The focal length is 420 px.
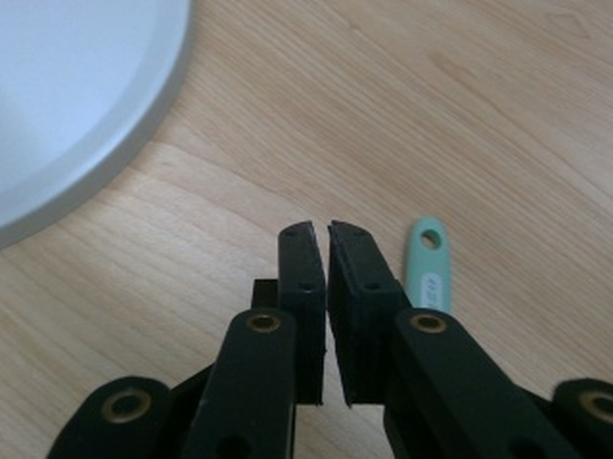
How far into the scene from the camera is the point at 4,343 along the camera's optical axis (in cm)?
12.4

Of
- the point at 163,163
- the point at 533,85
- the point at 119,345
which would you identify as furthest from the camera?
the point at 533,85

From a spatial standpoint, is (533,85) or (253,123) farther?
(533,85)

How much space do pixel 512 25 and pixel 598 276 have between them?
114mm

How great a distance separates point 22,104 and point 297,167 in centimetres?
9.9

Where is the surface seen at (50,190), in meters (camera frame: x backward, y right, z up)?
(-0.131, -0.084, 0.013)

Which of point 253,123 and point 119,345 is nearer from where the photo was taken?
point 119,345

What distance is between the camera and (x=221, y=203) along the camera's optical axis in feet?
0.481

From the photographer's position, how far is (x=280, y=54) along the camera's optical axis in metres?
0.170

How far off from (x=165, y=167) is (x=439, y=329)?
11.5cm

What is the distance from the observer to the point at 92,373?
0.124 metres

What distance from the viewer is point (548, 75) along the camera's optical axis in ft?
0.598

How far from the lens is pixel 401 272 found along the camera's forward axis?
14.7 centimetres

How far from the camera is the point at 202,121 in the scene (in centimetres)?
15.6

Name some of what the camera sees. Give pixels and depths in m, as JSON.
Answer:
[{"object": "teal tag", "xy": [430, 266], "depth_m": 0.143}, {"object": "tabletop", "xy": [550, 115], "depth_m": 0.176}]

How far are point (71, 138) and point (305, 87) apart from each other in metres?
0.088

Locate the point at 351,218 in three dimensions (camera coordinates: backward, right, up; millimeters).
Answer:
(-151, 16, 4)

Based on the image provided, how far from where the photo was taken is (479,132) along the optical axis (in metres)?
0.169
